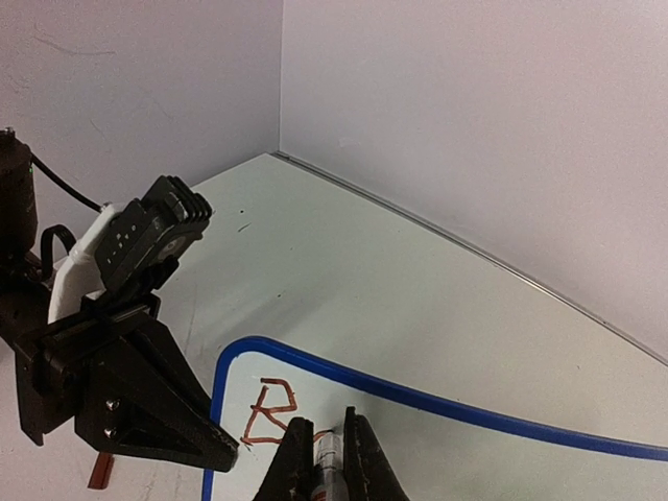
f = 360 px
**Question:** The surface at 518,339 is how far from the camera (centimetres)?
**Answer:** 38.6 centimetres.

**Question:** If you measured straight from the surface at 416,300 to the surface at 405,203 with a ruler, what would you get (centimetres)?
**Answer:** 21.8 centimetres.

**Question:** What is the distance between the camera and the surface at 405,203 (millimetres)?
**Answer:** 592 millimetres.

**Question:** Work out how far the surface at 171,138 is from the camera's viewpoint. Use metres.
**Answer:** 0.518 metres.

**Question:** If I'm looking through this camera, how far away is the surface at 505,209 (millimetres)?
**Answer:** 476 millimetres.

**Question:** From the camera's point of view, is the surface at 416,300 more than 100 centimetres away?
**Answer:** No.

